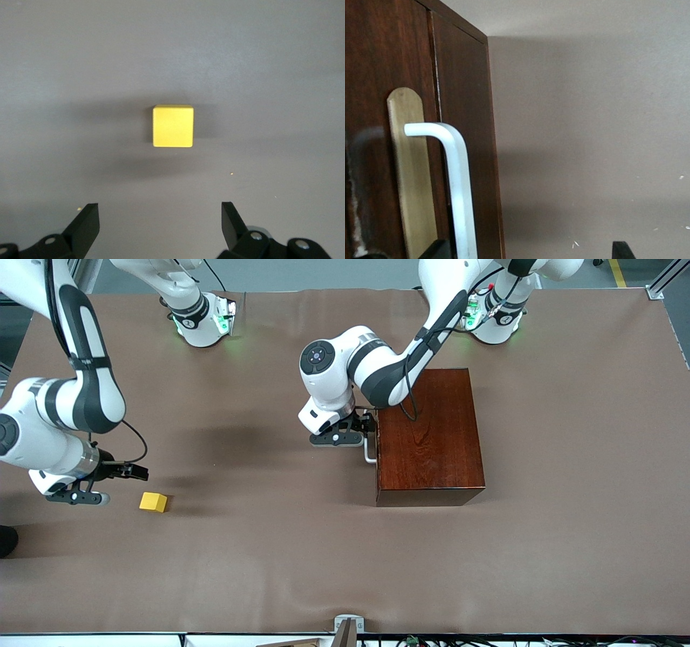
how much sideways and how much vertical for the gripper to target the white bar handle @ [460, 207]
(Unit: inches)
Needs 1.6 in left and 1.2 in up to point at the white bar handle @ [460, 207].

What's the distance to the white bar handle @ [460, 207] from the camera position? (Unit: inches)
It's about 6.2 in away.

